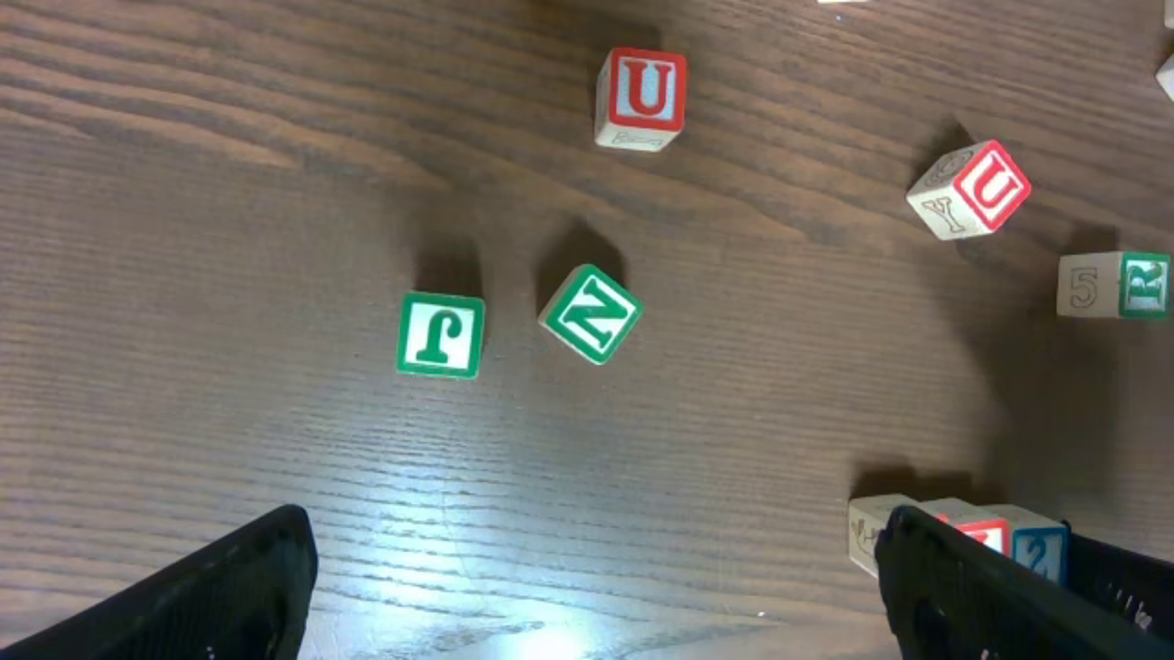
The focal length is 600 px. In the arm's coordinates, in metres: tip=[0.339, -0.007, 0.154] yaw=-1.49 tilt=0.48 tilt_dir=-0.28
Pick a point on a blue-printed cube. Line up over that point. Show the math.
Blue-printed cube: at (1037, 532)
Spot straight below the gripper: (518, 404)
Offset right in the picture ≈ 0.230 m
Offset up in the picture ≈ -0.056 m
Picture right, in the arm's axes = (cos(yaw), sin(yaw)) = (cos(-1.49), sin(-1.49)) = (0.081, -0.997)
Picture up, in the arm's axes = (-sin(yaw), cos(yaw)) = (0.997, 0.081)
Move = offset right × picture right + offset up × picture up = 0.230 × (0.081, -0.997) + (-0.056) × (0.997, 0.081) = (-0.037, -0.234) m
Target = tip + move = (0.339, -0.007) + (-0.037, -0.234) = (0.302, -0.241) m
Distance to move = √((-0.037)² + (-0.234)²) = 0.237 m
Lined up before the move (within 0.02 m)? 0.237 ≥ 0.02, so no
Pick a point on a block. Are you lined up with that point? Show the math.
Block: at (973, 189)
Spot straight below the gripper: (518, 404)
Offset right in the picture ≈ 0.190 m
Offset up in the picture ≈ 0.095 m
Picture right, in the arm's axes = (cos(yaw), sin(yaw)) = (cos(-1.49), sin(-1.49)) = (0.081, -0.997)
Picture up, in the arm's axes = (-sin(yaw), cos(yaw)) = (0.997, 0.081)
Move = offset right × picture right + offset up × picture up = 0.190 × (0.081, -0.997) + 0.095 × (0.997, 0.081) = (0.110, -0.182) m
Target = tip + move = (0.339, -0.007) + (0.110, -0.182) = (0.449, -0.189) m
Distance to move = √(0.110² + (-0.182)²) = 0.213 m
Lined up (within 0.02 m)? 0.213 ≥ 0.02, so no
